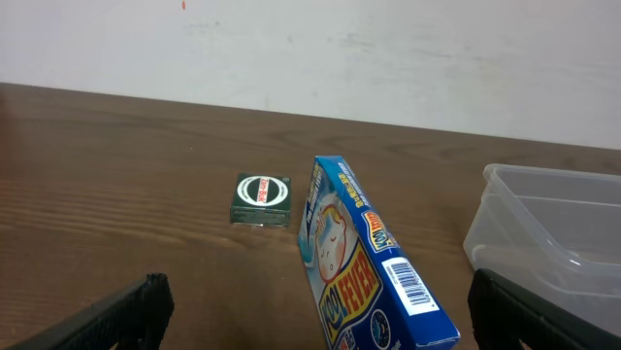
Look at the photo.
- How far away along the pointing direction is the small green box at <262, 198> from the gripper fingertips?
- about 223 millimeters
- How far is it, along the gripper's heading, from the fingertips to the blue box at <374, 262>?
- about 70 millimeters
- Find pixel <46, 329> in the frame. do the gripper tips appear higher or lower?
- higher
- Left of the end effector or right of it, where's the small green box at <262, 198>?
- left
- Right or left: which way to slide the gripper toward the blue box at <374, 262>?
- right
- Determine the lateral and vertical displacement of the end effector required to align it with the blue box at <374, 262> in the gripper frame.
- right: 36 millimeters, down: 52 millimeters
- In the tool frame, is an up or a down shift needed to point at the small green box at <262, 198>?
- down
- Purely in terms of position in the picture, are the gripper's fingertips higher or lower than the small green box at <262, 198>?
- lower
